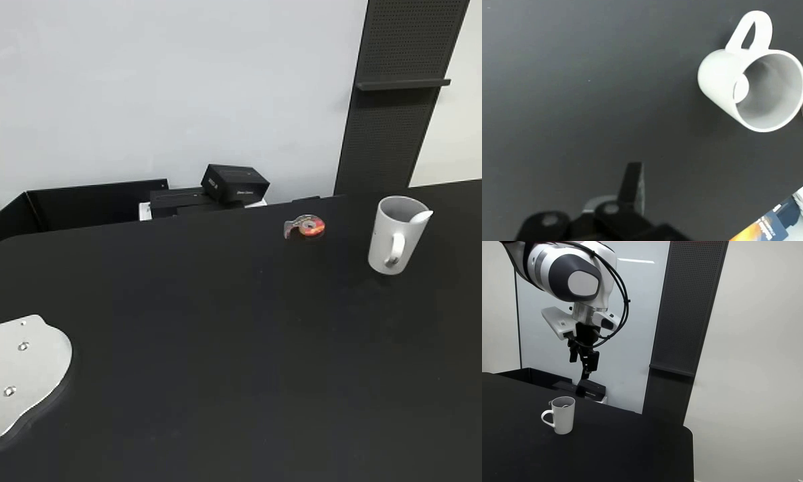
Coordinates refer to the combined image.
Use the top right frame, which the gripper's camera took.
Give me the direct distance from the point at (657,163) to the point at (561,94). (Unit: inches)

The segment joining the point at (657,163) and the point at (561,94) has a length of 6.3 in.

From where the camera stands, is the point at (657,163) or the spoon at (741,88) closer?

For the point at (657,163) versus the spoon at (741,88), closer to the camera is the spoon at (741,88).

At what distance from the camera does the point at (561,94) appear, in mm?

Looking through the camera, the point at (561,94) is about 438 mm away.

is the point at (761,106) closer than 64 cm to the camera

yep

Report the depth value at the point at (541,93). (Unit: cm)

From where the picture was taken, the point at (541,93) is about 43.3 cm away.

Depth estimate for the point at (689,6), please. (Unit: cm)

The point at (689,6) sits 43.5 cm from the camera.

